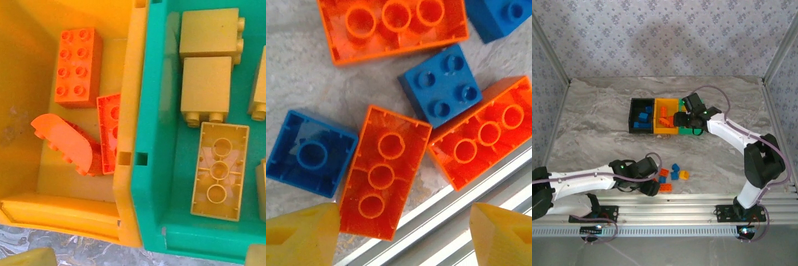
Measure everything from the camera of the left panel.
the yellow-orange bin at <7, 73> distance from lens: 19cm
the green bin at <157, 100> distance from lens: 14cm
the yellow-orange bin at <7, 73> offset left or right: 10cm left
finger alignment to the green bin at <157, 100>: 0cm right, then 4cm up
